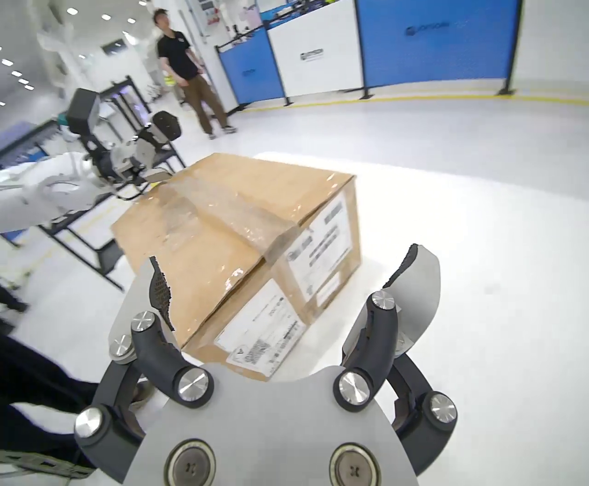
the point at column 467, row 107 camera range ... 182.4 centimeters
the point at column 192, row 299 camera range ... 20.1 centimeters
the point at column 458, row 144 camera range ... 152.3 centimeters
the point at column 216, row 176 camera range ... 37.2 centimeters
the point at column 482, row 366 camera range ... 21.6 centimeters
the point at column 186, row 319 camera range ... 18.8 centimeters
